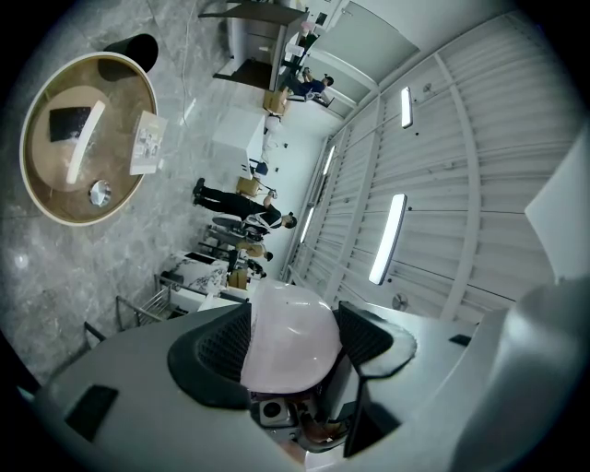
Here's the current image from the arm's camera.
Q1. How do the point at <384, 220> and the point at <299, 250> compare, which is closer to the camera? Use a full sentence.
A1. Of the point at <299, 250> and the point at <384, 220>, the one nearer the lens is the point at <384, 220>.

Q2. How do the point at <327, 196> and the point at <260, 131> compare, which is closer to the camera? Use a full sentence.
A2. Of the point at <260, 131> and the point at <327, 196>, the one nearer the lens is the point at <260, 131>.

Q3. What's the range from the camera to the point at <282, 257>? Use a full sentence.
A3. From the viewpoint of this photo, the point at <282, 257> is 5.32 m away.

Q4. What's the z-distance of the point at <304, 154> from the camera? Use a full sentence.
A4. The point at <304, 154> appears at a camera distance of 5.27 m.

